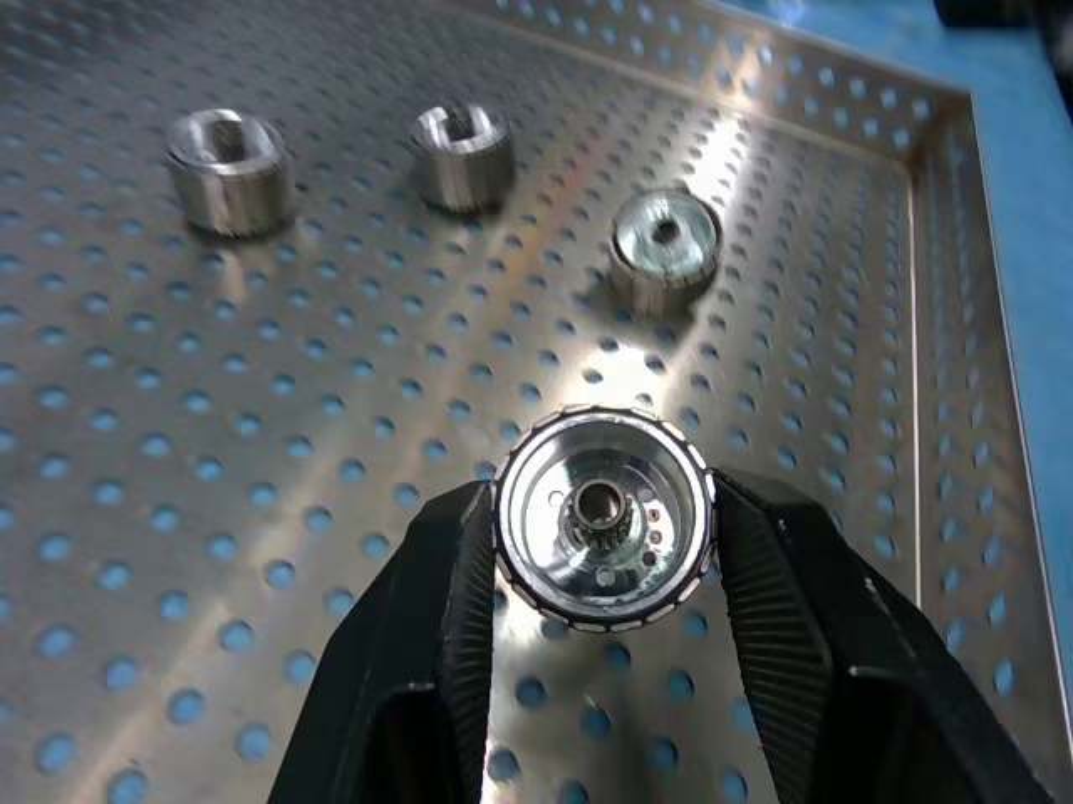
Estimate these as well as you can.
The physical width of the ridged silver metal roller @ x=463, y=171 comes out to 0.04 metres.
